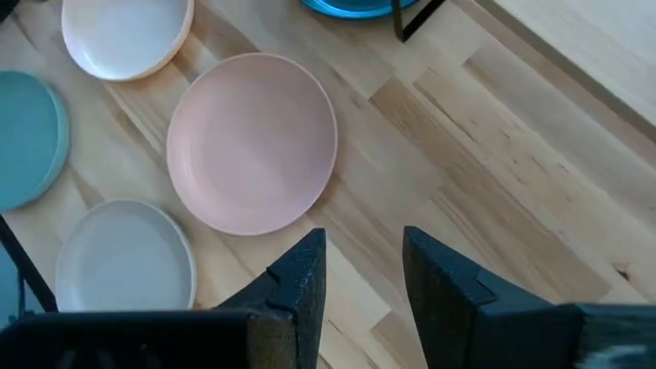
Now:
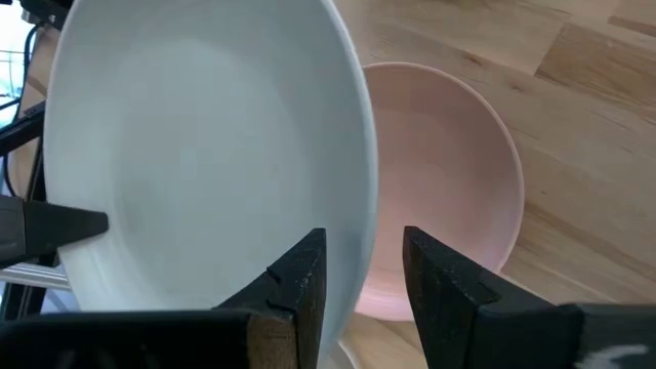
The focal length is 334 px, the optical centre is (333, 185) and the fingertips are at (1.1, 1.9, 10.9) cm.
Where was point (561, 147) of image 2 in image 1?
[368, 147]
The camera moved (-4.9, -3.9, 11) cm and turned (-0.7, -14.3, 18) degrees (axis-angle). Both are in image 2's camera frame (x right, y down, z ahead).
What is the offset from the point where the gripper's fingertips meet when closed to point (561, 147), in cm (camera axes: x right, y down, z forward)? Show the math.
Same point in image 1: (368, 147)
Lens distortion: small
Corrected for the turn = (368, 147) rotated by (0.7, 14.3, -18) degrees = (440, 118)
Parallax in x = 440 − 561 = -121 px
Pixels from centre = 440 − 333 = 107 px
Depth = (focal length × move right − pixels from centre × move ahead) / parallax = (334 × (-4.9) − 107 × 11) / (-121) = (-1636.6 − 1177) / (-121) = -2813.6 / (-121) = 23.3 cm
Right of the camera ≈ 16.1 cm
Down from the camera ≈ -2.7 cm
Offset = (right, down, depth) − fingertips = (16.1, -2.7, 23.3) − (1.1, 1.9, 10.9) = (15.0, -4.6, 12.4) cm
Between the fingers? no
